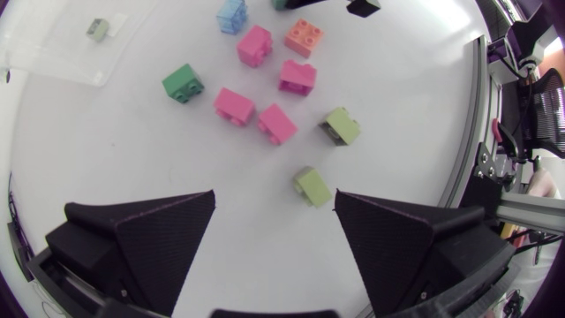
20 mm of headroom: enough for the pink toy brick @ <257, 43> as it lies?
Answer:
nope
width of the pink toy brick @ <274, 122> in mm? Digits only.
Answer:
30
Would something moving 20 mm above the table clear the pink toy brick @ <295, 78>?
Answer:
nope
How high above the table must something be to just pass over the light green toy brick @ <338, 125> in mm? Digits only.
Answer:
32
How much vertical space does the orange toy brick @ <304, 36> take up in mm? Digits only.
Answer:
24
